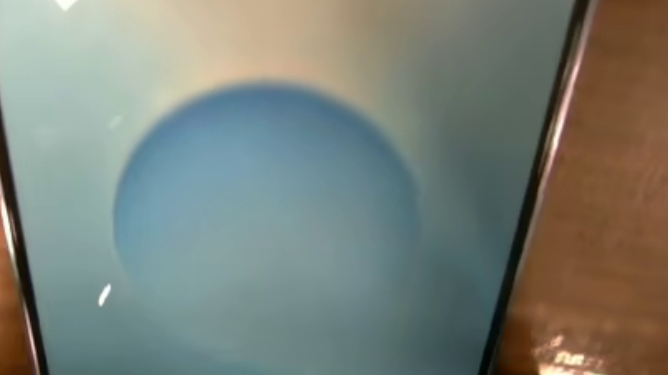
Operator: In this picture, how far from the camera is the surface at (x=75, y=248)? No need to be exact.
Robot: ~75 mm
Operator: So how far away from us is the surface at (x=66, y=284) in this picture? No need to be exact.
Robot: ~77 mm
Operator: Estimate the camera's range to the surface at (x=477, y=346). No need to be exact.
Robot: ~89 mm
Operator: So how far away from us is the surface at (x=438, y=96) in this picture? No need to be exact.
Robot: ~73 mm
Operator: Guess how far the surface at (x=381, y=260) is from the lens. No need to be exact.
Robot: ~80 mm
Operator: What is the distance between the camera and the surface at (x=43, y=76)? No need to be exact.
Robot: ~66 mm
